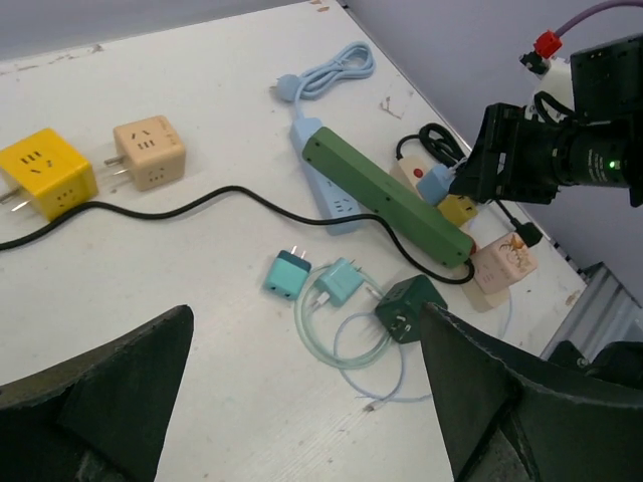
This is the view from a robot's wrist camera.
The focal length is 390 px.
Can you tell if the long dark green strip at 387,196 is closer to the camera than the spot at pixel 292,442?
no

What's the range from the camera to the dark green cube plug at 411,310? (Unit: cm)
Close to 43.3 cm.

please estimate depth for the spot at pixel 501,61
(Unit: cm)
The depth is 64.0 cm.

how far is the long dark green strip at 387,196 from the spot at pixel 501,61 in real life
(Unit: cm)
~35.7 cm

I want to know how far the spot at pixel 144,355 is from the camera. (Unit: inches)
About 4.1 in from the camera.

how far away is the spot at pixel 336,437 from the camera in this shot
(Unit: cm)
I'd estimate 41.2 cm.

